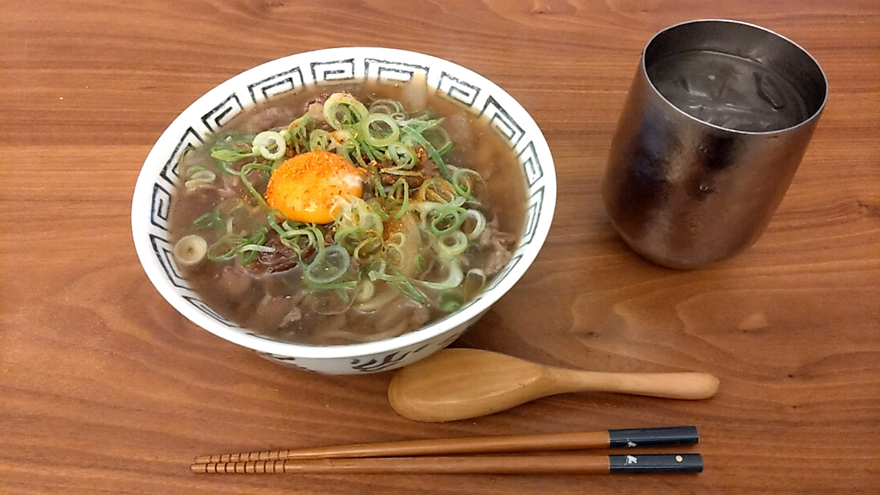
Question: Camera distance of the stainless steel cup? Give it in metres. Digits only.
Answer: 0.322

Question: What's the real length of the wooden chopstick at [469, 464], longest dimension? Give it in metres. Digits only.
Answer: 0.214

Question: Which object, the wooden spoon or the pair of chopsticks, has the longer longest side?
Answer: pair of chopsticks

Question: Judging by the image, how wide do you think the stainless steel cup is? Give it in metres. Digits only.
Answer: 0.082

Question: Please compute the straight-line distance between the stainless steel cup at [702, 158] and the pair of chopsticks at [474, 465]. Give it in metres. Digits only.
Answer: 0.161

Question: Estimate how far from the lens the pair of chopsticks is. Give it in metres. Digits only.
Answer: 0.318

